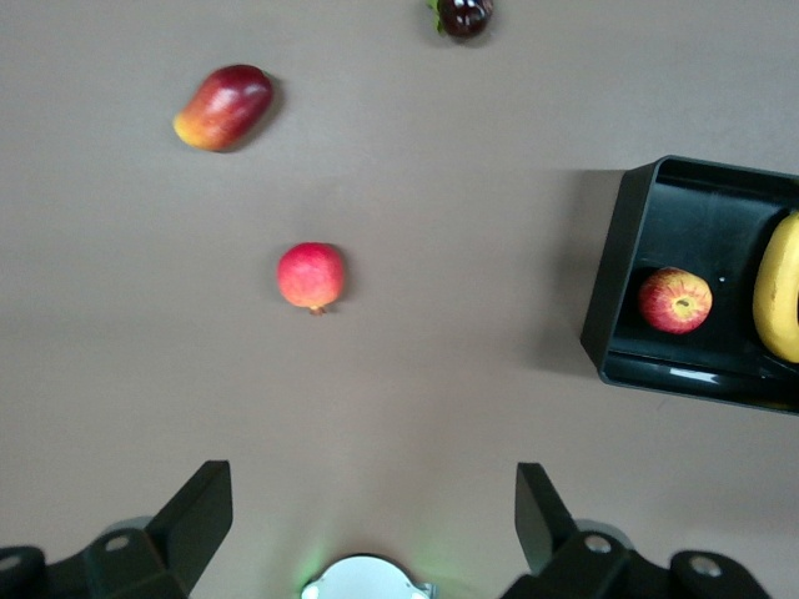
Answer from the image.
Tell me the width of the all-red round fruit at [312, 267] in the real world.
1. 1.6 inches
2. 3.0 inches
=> 2.
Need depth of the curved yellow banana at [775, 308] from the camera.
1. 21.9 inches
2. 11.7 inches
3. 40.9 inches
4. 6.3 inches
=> 1.
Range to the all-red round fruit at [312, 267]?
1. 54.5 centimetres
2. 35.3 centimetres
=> 1.
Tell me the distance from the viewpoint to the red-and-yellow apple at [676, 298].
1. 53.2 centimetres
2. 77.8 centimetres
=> 1.
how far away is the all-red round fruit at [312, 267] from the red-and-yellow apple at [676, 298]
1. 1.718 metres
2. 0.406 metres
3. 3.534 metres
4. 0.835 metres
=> 2.
